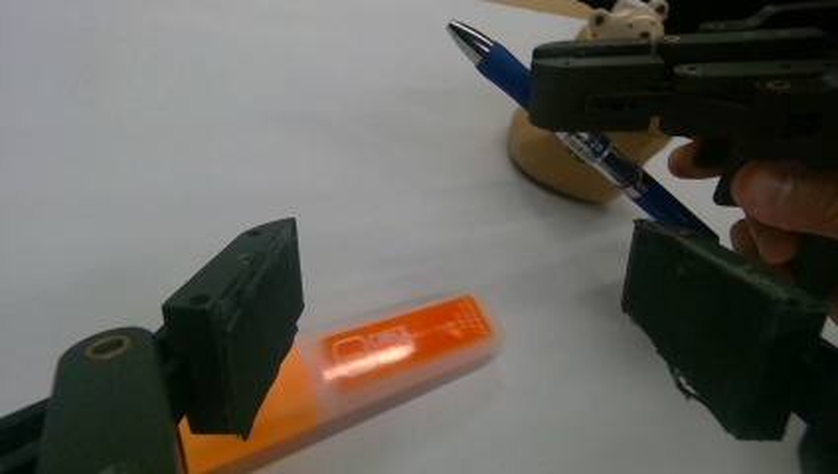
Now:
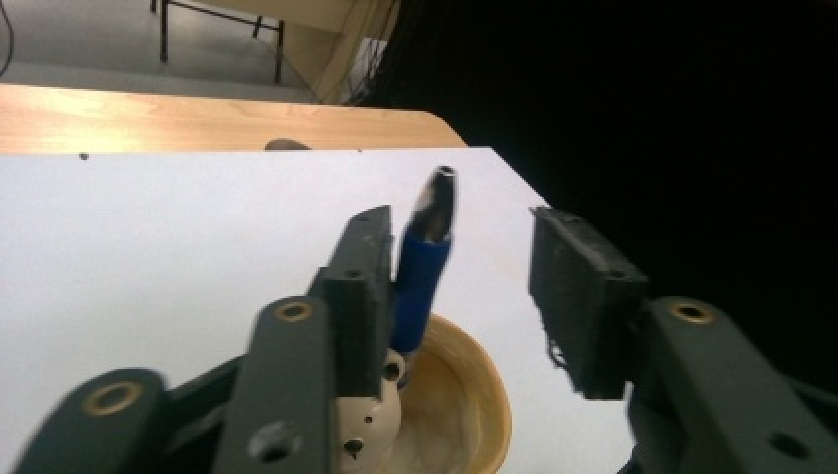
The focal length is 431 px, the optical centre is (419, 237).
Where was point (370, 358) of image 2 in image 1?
on the gripper
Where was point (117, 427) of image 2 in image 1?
on the gripper
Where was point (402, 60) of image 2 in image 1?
out of view
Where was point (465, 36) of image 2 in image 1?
out of view
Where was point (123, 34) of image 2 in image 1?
out of view
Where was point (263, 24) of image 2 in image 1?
out of view
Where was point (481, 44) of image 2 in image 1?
out of view
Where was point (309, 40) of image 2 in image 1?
out of view
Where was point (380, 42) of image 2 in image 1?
out of view
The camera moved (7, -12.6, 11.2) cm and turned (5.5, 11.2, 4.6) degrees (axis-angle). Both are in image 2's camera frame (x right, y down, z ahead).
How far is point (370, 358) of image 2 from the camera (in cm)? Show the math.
Same point in image 1: it moves with the camera, so can't triangulate
Depth by eye ≈ 7.8 cm
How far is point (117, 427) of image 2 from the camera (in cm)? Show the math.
Same point in image 1: it moves with the camera, so can't triangulate
Depth by eye ≈ 5.2 cm
